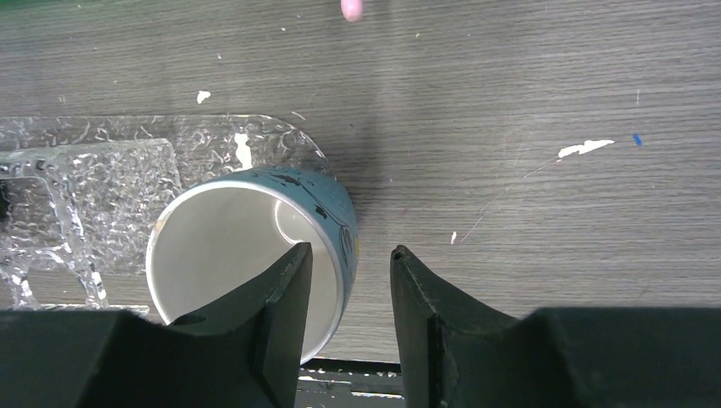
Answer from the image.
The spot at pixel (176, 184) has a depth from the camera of 25.4 cm.
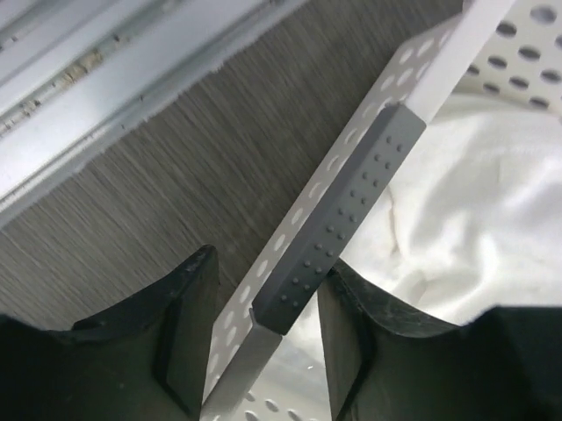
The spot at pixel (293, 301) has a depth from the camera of 12.1 cm.
